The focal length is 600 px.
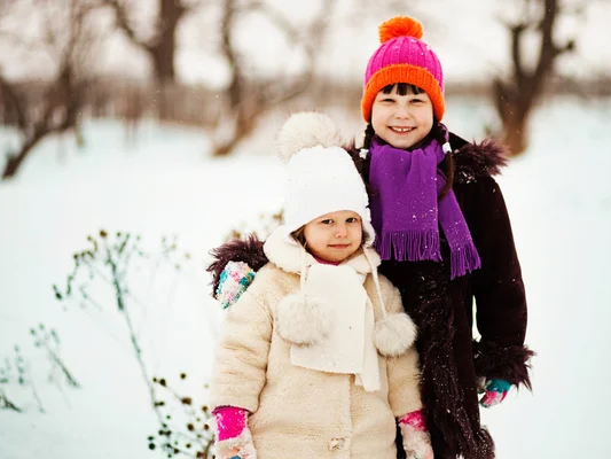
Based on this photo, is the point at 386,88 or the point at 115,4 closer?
the point at 386,88

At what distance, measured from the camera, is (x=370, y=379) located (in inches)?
66.6

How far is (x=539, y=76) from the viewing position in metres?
9.96

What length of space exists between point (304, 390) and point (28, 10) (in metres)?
9.09

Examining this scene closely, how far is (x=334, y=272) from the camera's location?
5.60 feet

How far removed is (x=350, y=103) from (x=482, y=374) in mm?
10404

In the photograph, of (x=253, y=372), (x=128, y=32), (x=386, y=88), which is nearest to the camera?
(x=253, y=372)

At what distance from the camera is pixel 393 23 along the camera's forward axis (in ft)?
6.81

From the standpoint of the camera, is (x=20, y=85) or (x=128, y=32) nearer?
(x=20, y=85)

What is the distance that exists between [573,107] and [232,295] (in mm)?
11817

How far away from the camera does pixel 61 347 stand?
4018 mm

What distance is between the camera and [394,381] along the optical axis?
1.77 metres

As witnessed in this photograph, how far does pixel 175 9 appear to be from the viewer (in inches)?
546

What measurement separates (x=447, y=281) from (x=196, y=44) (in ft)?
41.6

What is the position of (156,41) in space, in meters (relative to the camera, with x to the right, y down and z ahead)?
(-3.47, -4.37, 14.16)

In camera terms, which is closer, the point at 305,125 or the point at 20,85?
the point at 305,125

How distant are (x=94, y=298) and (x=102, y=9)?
7.78m

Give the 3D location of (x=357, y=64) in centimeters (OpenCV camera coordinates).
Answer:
(98, -312, 1147)

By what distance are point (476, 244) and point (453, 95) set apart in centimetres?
1078

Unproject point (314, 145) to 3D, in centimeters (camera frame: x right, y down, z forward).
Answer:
(3, -26, 187)

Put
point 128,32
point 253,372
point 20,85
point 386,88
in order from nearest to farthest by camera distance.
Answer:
point 253,372
point 386,88
point 20,85
point 128,32

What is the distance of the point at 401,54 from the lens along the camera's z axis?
6.33 feet

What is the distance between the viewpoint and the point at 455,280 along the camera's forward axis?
6.01 feet
